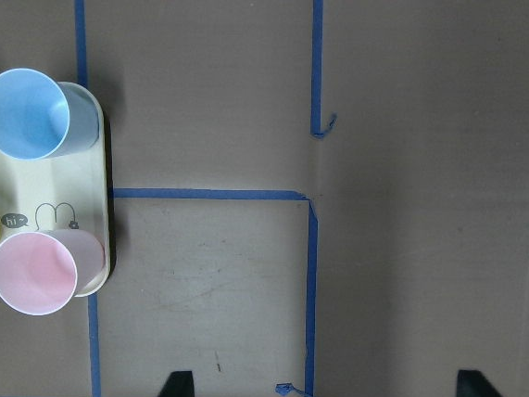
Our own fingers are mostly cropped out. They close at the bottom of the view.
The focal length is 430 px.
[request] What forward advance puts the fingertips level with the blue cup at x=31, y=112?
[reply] 0.274 m.
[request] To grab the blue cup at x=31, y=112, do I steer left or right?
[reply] Left.
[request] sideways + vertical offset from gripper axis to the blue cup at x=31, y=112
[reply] 0.274 m left, 0.137 m up.
